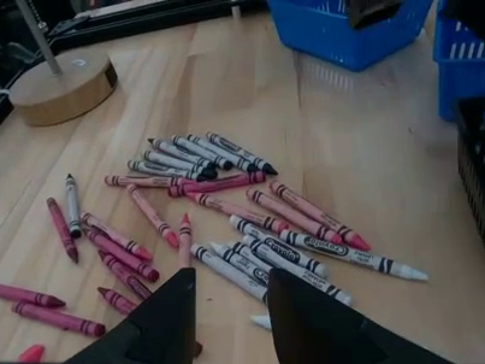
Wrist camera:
The axial distance from the jaws to the crayons seen at (228,209) is 0.19 m.
